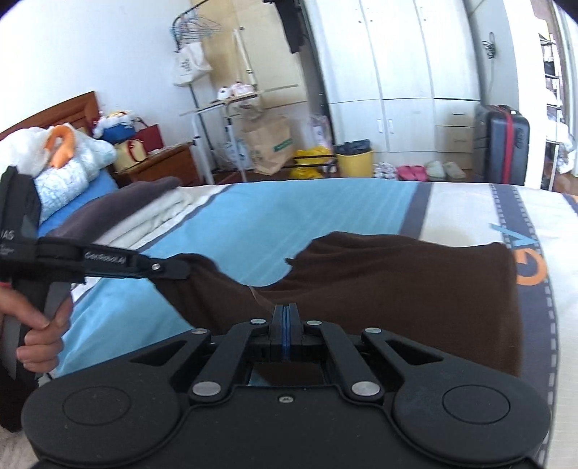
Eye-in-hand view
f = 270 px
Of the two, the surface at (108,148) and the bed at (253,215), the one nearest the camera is the bed at (253,215).
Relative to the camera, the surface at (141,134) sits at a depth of 1242 mm.
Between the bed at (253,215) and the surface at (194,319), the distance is 356 mm.
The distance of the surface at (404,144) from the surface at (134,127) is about 1620 mm.
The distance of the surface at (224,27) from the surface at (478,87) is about 1831 mm.
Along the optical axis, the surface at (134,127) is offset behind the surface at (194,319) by 944 mm.
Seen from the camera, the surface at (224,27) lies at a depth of 1456 mm.
